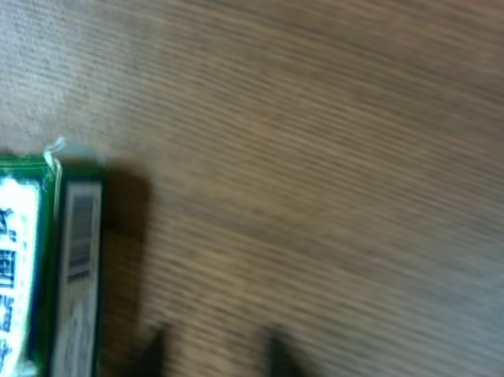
### If a curtain were drawn across the photo starting from the left edge, would the green package at (26,198) be hidden before the centre is?
yes

### Suppose a sheet of paper hides the photo's left half. Would most of the green package at (26,198) be hidden?
yes

